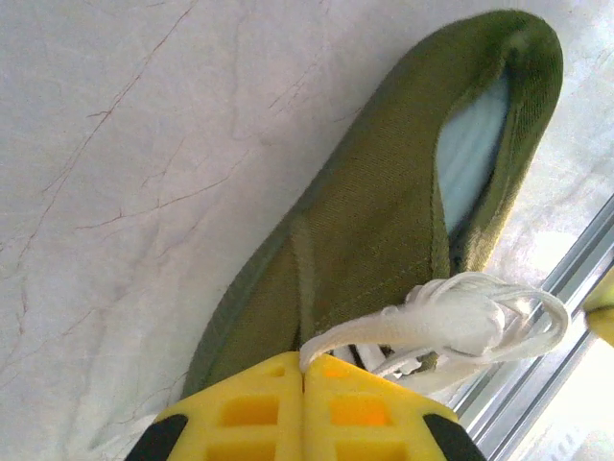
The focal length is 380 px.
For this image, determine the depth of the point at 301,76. It's 0.170 m away.
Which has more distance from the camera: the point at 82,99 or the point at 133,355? The point at 133,355.
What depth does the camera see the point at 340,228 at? 0.143 m.
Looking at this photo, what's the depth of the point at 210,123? Maybe 0.157 m.
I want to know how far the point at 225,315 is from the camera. Around 0.153 m.
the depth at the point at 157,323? 0.162 m or so.
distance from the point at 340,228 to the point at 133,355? I'd say 0.103 m.
